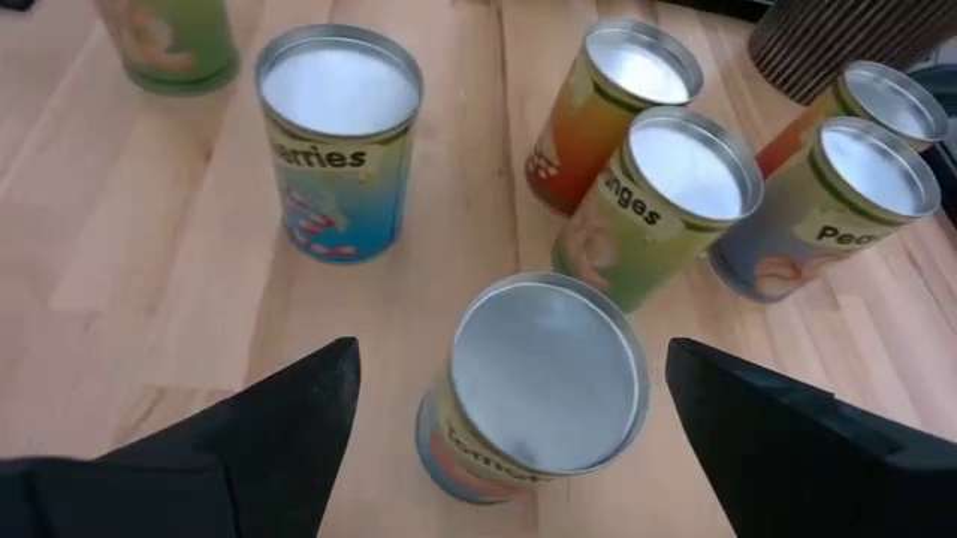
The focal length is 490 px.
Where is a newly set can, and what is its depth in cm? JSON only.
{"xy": [533, 408], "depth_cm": 15.2}
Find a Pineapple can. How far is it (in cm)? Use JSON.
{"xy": [171, 35], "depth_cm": 26.5}
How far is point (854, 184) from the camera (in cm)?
24.1
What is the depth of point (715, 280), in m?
0.319
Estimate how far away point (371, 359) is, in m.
0.244
